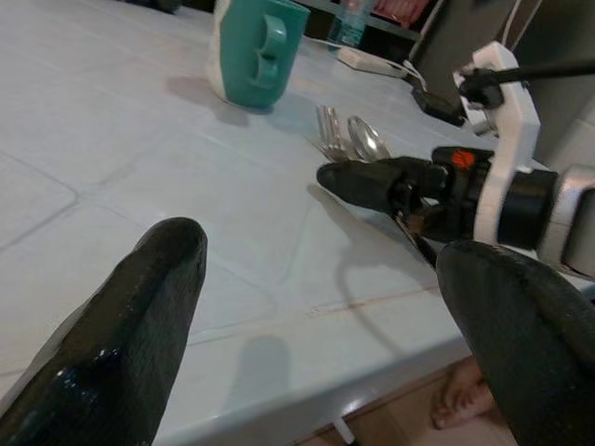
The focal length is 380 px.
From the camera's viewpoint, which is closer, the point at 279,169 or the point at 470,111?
the point at 470,111

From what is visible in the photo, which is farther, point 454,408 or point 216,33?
point 454,408

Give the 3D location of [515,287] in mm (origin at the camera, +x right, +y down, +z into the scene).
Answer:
(42, 12, 74)

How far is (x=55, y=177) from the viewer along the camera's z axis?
0.20 meters

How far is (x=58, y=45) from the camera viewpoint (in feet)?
1.14

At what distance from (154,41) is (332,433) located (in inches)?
33.74

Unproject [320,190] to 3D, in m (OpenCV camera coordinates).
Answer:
(0.014, -0.025, 0.279)

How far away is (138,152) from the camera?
24.1 centimetres

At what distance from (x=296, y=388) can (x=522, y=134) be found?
0.18 metres

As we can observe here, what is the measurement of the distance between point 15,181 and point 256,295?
0.430ft

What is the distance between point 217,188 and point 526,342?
0.648 feet

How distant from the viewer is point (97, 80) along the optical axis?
1.024 feet

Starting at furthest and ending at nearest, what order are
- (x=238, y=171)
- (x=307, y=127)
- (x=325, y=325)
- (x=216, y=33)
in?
1. (x=307, y=127)
2. (x=216, y=33)
3. (x=238, y=171)
4. (x=325, y=325)

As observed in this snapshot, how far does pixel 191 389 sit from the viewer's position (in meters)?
0.13

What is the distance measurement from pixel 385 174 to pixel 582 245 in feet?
0.36

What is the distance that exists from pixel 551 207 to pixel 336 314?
130 mm

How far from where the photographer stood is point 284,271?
19.7cm

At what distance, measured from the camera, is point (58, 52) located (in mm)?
335

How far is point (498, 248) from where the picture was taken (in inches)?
3.57

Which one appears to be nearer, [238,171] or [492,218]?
[492,218]

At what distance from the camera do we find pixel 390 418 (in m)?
0.96

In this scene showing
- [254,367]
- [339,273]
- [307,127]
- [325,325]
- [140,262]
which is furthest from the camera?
[307,127]

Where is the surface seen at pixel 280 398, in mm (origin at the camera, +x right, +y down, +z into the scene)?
(-8, 65, 142)
